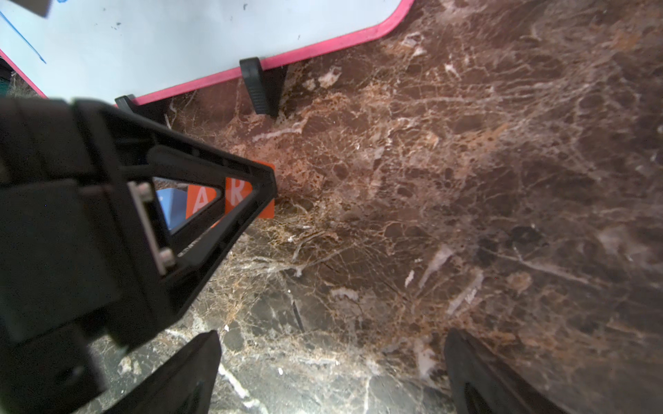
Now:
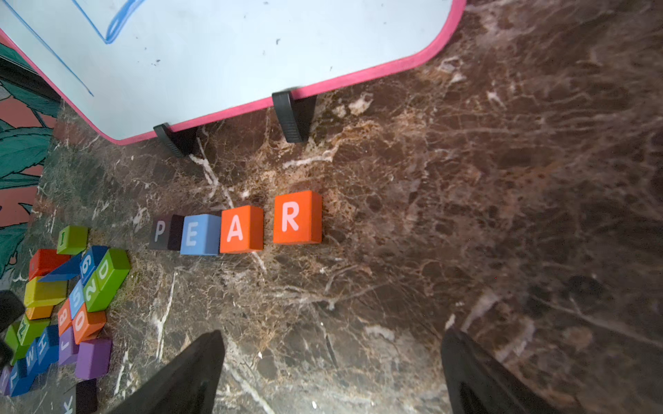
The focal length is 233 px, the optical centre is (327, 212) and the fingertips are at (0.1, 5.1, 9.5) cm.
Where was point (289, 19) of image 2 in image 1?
out of view
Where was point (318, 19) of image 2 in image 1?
out of view
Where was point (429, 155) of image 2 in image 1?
[392, 124]
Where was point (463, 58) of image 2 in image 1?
[424, 33]
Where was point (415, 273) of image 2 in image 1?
[378, 235]
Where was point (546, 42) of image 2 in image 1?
[495, 20]
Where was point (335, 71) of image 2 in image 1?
[303, 40]
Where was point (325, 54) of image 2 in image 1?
[292, 20]
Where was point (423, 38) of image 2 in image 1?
[385, 8]
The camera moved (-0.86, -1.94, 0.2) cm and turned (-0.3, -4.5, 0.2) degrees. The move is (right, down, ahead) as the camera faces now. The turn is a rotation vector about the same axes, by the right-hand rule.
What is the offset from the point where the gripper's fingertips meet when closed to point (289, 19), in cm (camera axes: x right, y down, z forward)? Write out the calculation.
In image 1: out of view, so can't triangulate
Depth by eye ≈ 12.8 cm
Right of the camera ≈ -2.1 cm
Down from the camera ≈ -9.9 cm
From the fingertips = (right, down, depth) − fingertips = (-2.1, -9.9, 12.8) − (0.1, 5.1, 9.5) = (-2.2, -15.0, 3.3) cm
Between the fingers? no
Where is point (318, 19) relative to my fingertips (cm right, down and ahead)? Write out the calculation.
In image 1: out of view, so can't triangulate
Depth by eye ≈ 12.4 cm
Right of the camera ≈ -0.5 cm
Down from the camera ≈ -9.6 cm
From the fingertips = (right, down, depth) − fingertips = (-0.5, -9.6, 12.4) − (0.1, 5.1, 9.5) = (-0.6, -14.7, 2.9) cm
Between the fingers? no
